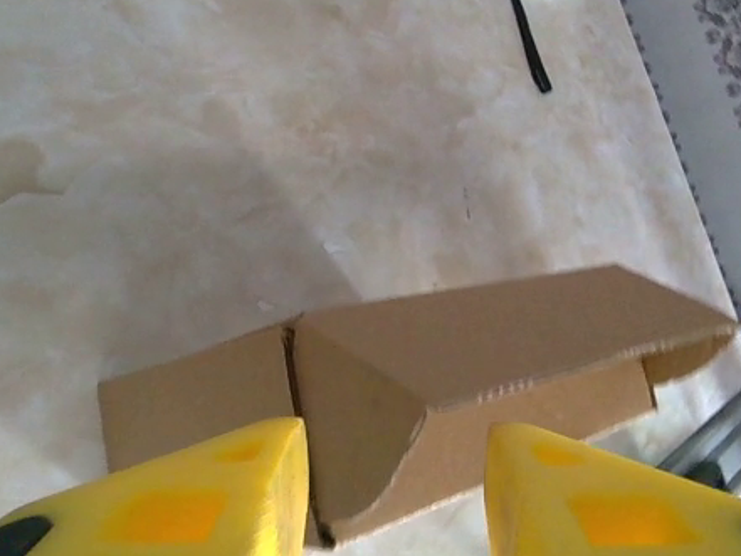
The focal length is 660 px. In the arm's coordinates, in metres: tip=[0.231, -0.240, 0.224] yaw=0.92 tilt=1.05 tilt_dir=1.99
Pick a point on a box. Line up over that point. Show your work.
Box: at (397, 383)
Going straight down, the gripper lands at: (28, 476)
Gap right in the image: about 0.023 m
Gap up in the image: about 0.015 m
Image right, in the arm's axes = (cos(yaw), sin(yaw)) = (cos(0.92), sin(0.92)) = (0.606, 0.796)
Image up, in the arm's axes = (-sin(yaw), cos(yaw)) = (-0.796, 0.606)
Move = gap right * image right + gap up * image up = 0.023 * (0.606, 0.796) + 0.015 * (-0.796, 0.606) = (0.002, 0.027) m
Target = tip + move = (0.231, -0.240) + (0.002, 0.027) = (0.233, -0.213) m
Length of the move = sqrt(0.002^2 + 0.027^2) = 0.027 m
Lined up before the move (within 0.02 m)? 0.027 >= 0.02, so no
